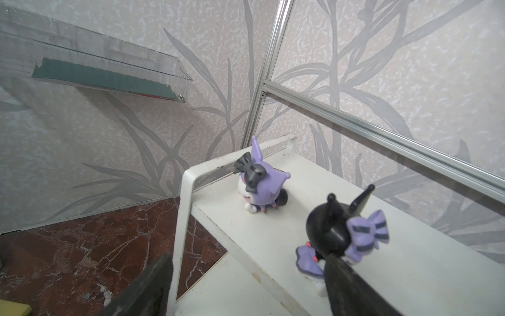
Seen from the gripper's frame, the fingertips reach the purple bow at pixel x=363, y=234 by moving 59 mm right, 17 mm up and 0 mm forward.
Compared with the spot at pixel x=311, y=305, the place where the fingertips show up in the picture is higher.
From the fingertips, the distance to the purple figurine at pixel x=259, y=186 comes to 48 mm.
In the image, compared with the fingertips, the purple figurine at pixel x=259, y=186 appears higher.
